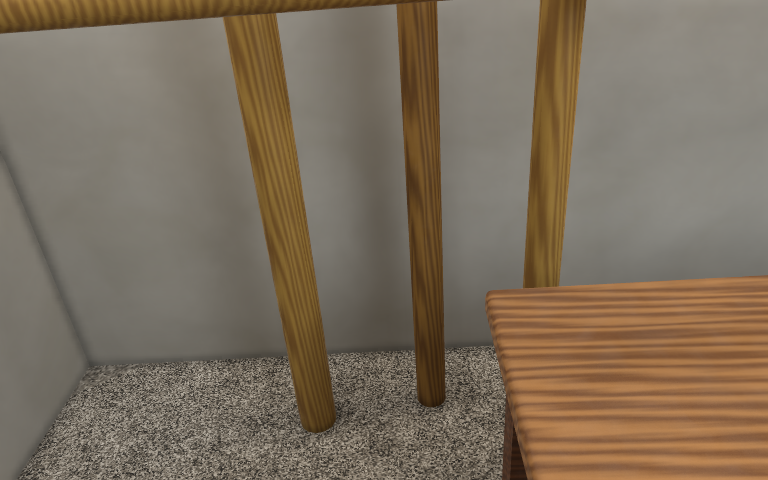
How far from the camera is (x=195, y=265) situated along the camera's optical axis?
6.128 ft

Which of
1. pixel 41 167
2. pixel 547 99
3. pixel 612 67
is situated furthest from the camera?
pixel 41 167

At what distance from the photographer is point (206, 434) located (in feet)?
5.79

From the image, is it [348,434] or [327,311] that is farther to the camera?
[327,311]

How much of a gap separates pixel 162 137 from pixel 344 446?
102.7 cm

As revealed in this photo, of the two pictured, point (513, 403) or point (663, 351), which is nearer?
point (513, 403)

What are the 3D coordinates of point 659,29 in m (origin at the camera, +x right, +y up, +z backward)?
(0.713, 0.545, -1.510)

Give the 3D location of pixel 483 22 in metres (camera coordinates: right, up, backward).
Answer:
(0.256, 0.560, -1.502)

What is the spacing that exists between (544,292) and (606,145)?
83.4 cm

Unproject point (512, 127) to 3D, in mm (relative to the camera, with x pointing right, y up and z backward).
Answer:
(361, 316, -1640)

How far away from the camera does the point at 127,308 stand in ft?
6.40

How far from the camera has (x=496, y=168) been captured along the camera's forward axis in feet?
5.58

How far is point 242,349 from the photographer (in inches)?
80.23

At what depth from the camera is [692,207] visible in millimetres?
1762

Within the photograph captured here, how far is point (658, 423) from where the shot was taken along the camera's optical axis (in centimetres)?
74.2

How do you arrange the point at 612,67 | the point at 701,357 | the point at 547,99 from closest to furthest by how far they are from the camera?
the point at 701,357 < the point at 547,99 < the point at 612,67

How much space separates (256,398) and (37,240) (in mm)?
845

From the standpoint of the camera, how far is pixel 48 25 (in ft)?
2.85

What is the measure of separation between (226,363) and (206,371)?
71mm

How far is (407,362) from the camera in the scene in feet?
6.50

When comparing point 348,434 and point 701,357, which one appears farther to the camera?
point 348,434

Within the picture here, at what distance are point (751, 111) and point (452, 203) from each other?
860mm

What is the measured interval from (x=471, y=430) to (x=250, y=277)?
0.83 m
